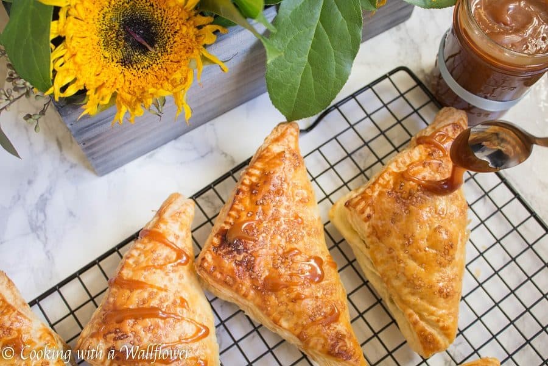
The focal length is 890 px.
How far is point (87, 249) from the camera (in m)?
0.584
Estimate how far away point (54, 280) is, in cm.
57.8
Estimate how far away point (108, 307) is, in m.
0.535
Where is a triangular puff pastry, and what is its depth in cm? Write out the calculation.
Position in the image: (413, 236)
Edges: (411, 139), (415, 351)
Size in pixels = sqrt((415 - 411)^2 + (351 - 139)^2) = 212 px
Actual size ≈ 13.5 cm
Depth = focal length * actual size / size in pixels = 890 * 13.5 / 212 = 56.7 cm
